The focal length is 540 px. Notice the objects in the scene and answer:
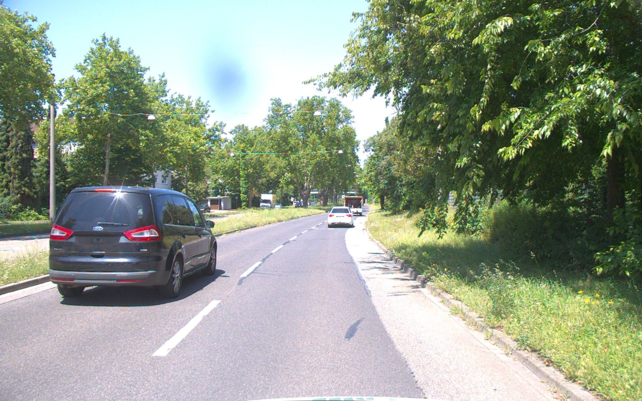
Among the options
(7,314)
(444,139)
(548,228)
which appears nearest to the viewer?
(7,314)

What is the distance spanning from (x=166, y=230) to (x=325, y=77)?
5996mm

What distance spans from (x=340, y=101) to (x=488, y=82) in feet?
23.7

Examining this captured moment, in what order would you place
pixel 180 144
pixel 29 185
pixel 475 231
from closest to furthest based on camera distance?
pixel 475 231 → pixel 180 144 → pixel 29 185

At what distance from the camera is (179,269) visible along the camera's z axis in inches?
350

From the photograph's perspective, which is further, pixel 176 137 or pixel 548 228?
pixel 176 137

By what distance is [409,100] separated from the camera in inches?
476

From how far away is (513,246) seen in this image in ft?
47.5

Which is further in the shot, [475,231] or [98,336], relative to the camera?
[475,231]

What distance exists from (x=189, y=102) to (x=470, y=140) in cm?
5715

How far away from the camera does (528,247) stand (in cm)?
1342

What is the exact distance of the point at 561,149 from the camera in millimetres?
9126

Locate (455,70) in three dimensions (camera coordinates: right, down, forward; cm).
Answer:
(195, -183, 815)

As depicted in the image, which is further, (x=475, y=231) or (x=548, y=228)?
(x=475, y=231)

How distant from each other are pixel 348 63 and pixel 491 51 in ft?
12.3

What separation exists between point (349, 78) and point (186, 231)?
4.86 metres

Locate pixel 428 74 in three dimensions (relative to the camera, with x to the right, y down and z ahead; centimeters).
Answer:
(171, -195, 901)

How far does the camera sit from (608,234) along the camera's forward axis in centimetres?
926

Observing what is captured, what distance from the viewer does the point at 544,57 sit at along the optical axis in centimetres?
763

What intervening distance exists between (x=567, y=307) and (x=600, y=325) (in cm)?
95

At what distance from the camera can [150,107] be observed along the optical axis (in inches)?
2110

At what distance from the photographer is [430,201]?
1388 centimetres

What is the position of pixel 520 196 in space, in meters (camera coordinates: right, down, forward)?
(4.80, -0.02, 13.36)
